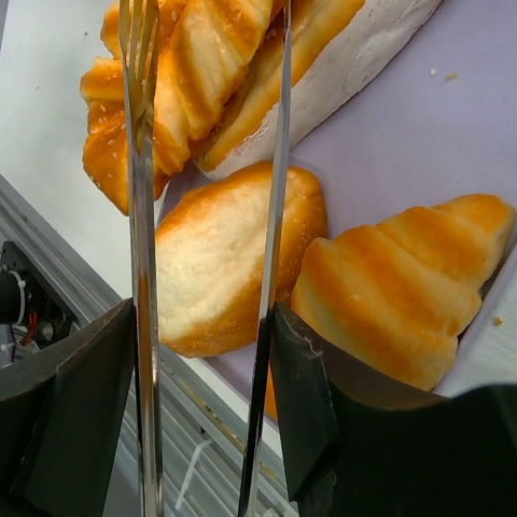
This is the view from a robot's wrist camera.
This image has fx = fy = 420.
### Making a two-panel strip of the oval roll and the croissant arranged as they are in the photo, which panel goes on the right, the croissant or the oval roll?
The croissant

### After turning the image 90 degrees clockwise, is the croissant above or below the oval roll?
Below

